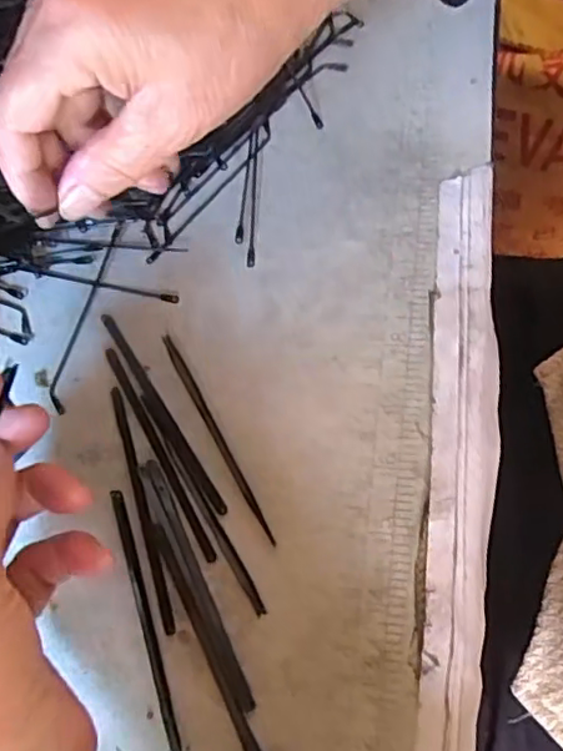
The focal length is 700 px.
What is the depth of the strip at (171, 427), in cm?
28.0
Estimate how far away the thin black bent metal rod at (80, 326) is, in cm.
29.6
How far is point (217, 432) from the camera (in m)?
0.27
